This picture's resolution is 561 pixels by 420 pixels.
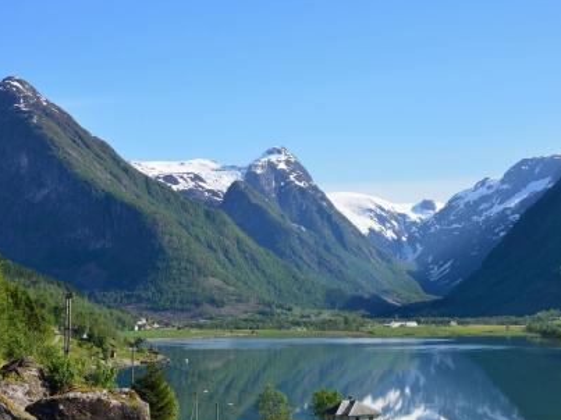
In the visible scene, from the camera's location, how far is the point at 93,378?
253 feet

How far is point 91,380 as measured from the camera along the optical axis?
77342mm

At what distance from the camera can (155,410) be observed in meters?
55.0

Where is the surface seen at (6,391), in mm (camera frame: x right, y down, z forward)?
(-13631, 9038, 37488)

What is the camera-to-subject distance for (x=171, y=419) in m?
56.8

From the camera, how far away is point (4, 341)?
7177 centimetres

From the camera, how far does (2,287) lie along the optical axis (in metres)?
79.7

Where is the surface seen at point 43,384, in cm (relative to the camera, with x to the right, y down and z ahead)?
(-1550, 1145, 4940)

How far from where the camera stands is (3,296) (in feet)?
256

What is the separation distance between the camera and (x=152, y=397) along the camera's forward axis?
56706 millimetres

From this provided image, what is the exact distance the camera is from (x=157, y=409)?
55.6 metres

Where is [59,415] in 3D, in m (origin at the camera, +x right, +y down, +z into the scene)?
(-8.15, 7.57, 27.74)
